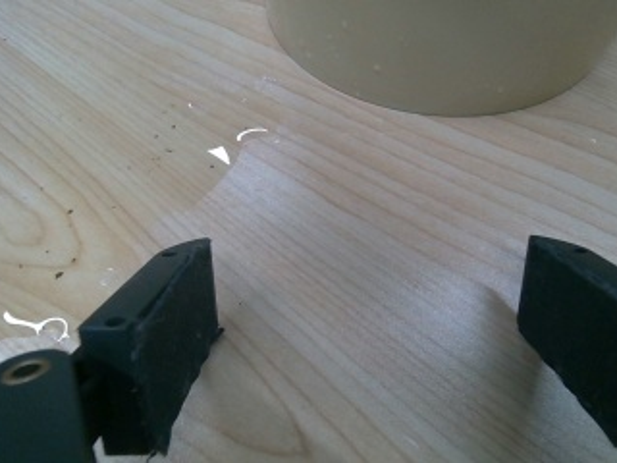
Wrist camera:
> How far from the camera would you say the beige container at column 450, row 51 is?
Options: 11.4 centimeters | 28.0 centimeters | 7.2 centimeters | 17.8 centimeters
11.4 centimeters
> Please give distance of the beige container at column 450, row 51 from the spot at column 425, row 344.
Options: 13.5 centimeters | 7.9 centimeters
7.9 centimeters
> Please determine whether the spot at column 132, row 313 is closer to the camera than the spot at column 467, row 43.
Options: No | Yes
Yes
